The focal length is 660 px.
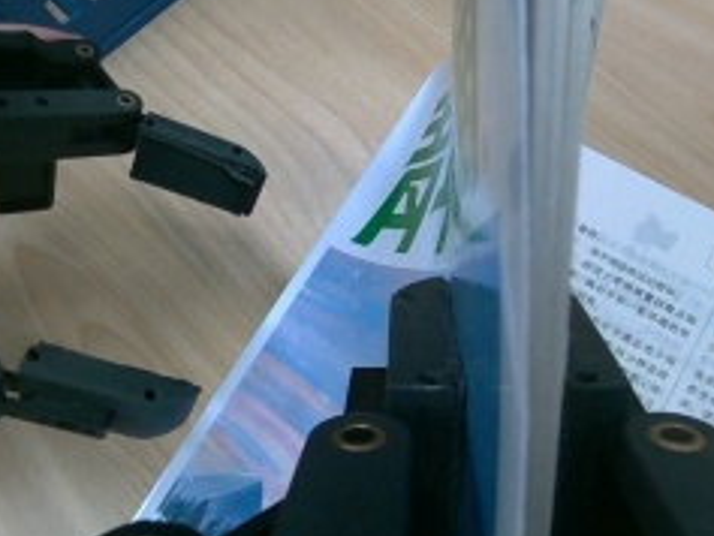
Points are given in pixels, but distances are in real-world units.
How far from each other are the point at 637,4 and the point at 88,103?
8.42 inches

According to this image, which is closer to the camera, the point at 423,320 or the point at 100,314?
the point at 423,320

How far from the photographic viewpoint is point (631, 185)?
230mm

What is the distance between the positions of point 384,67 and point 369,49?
0.043 ft

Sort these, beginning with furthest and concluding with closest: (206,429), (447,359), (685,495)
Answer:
(206,429) > (447,359) > (685,495)

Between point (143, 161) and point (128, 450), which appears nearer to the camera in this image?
point (143, 161)

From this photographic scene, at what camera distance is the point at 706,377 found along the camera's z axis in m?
0.195

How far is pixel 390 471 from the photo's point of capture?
0.067 meters

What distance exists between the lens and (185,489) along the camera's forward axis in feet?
0.732

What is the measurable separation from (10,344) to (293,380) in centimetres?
12.1

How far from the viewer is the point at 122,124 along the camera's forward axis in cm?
20.7

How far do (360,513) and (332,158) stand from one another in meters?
0.219

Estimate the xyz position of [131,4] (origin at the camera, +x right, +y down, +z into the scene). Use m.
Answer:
(-0.105, -0.124, 0.323)

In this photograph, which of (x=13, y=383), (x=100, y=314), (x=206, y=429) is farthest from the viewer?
(x=100, y=314)

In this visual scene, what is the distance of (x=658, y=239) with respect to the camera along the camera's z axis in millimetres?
219

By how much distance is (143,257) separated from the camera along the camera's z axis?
0.890 feet

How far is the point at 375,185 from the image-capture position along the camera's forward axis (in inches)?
10.06

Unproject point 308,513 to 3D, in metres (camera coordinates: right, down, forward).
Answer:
(-0.004, 0.023, 0.061)

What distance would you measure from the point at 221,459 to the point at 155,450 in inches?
1.02

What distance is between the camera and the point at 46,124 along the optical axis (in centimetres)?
19.7

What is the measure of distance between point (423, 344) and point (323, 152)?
19.2 centimetres

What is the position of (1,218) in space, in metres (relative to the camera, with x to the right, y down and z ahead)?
(-0.153, -0.021, 0.300)

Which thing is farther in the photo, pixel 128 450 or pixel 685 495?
pixel 128 450
